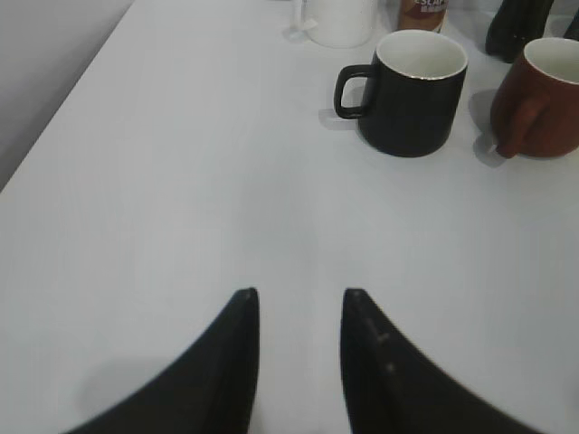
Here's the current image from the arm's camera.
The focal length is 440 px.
The reddish-brown mug is the target. How far do I shift sideways and vertically to align? Report lengths in cm. Answer in JSON. Use signs: + is right and down. -> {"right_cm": 20.4, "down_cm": -1.6}
What is the vertical displacement of the black cup from the gripper axis in the end effector's frame? Report lengths in cm. Answer in JSON. Count down as positive. -> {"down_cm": -0.2}
Looking at the image, how far left or right of the fingertips is the black cup? Report lengths in cm. Answer in JSON. Positive means right. -> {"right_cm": 10.1}
After going 70 centimeters forward, am I still short of the reddish-brown mug? Answer in JSON. -> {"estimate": false}
Need depth of the black cup from the camera. Report lengths in cm. Answer in JSON. -> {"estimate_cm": 39.5}
